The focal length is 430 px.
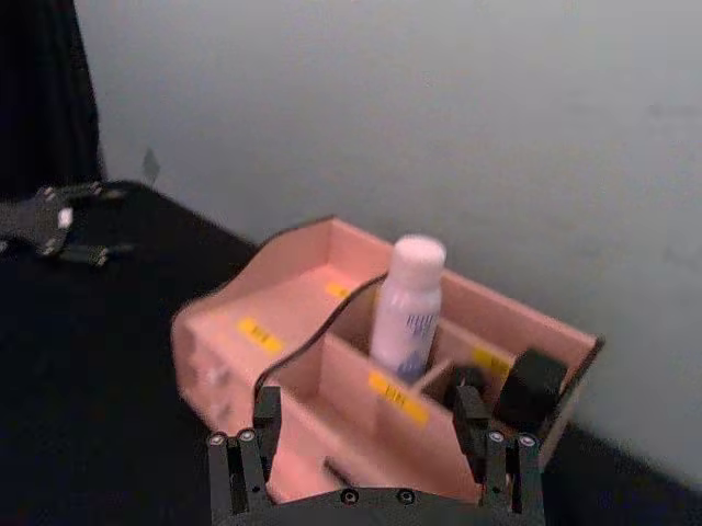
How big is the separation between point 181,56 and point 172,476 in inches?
23.99

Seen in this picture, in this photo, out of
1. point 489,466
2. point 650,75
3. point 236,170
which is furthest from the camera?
point 236,170

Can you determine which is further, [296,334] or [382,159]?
[382,159]

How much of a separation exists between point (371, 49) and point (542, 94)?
185mm

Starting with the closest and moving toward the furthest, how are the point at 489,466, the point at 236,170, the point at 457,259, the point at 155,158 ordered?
the point at 489,466 < the point at 457,259 < the point at 236,170 < the point at 155,158

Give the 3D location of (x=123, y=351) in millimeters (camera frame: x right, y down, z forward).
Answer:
(-234, 92, 446)

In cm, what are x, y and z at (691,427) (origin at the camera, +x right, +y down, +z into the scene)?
(29.1, 14.0, 36.3)

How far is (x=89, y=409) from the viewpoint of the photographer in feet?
1.236

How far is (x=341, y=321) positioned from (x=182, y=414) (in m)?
0.171

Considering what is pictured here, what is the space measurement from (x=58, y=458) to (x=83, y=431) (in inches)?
1.07

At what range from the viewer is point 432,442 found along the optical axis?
0.283m

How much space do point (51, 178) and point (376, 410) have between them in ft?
3.110

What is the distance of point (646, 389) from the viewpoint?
377mm

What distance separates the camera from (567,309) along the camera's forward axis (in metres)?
0.402

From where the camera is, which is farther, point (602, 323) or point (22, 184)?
point (22, 184)

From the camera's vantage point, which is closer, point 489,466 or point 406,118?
point 489,466

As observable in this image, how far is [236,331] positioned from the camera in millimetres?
361

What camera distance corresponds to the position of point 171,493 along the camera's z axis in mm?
318

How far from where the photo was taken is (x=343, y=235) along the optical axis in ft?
1.474

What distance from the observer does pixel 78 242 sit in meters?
0.644

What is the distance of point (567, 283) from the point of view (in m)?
0.394

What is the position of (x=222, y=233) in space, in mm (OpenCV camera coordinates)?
(-209, -49, 715)

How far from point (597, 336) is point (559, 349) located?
0.098 m
